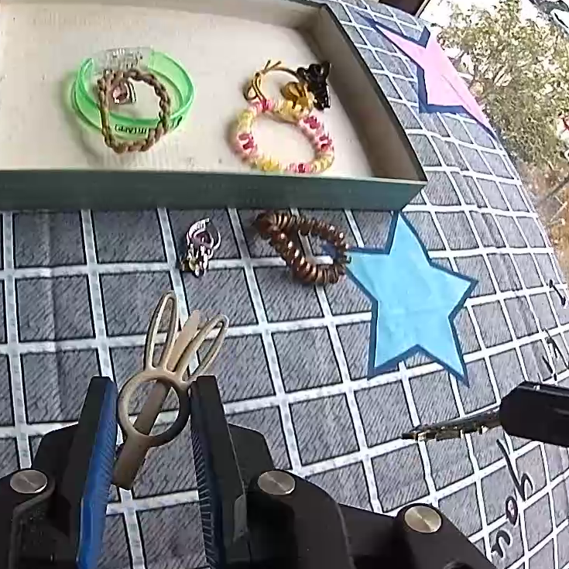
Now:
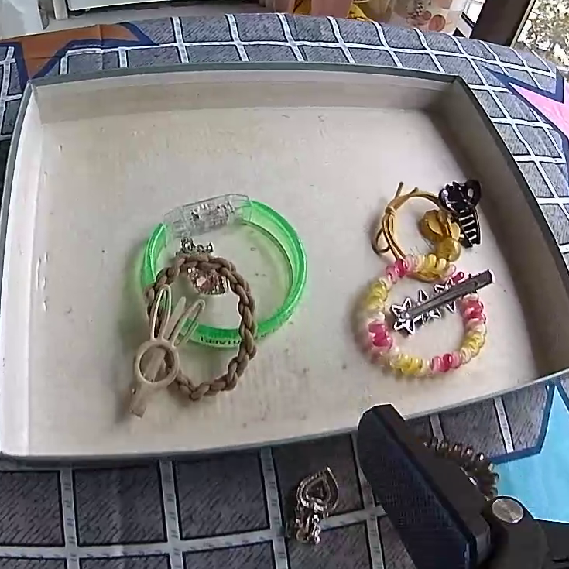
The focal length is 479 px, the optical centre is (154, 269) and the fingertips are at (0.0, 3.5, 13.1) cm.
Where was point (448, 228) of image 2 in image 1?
[304, 93]
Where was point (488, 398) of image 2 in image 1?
[335, 200]
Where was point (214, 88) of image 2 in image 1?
out of view
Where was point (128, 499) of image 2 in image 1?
[57, 233]
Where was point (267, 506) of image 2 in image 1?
[164, 245]
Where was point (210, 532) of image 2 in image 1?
[121, 259]
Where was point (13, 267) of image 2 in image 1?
out of view
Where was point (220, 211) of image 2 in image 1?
[132, 57]
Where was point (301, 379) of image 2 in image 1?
[187, 163]
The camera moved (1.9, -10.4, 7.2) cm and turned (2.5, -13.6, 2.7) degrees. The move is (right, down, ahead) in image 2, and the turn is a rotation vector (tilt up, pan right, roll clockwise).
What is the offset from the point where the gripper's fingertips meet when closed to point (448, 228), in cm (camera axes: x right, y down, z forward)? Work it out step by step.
Match in image 1: (304, 93)
Lens distortion: too large to triangulate
Estimated depth: about 23.0 cm
Right of the camera: about 16.4 cm
Down from the camera: about -2.2 cm
From the fingertips = (right, down, depth) - fingertips = (16.4, -2.2, 23.0) - (0.0, 3.5, 13.1) = (16.4, -5.7, 9.9) cm
Would closing now pinch that exact spot? no
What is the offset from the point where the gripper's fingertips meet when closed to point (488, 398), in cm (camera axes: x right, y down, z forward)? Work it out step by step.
Match in image 1: (335, 200)
Lens distortion: too large to triangulate
Estimated depth: about 16.3 cm
Right of the camera: about 14.3 cm
Down from the camera: about 5.5 cm
From the fingertips = (right, down, depth) - fingertips = (14.3, 5.5, 16.3) - (0.0, 3.5, 13.1) = (14.3, 2.0, 3.2) cm
Would closing now pinch that exact spot? no
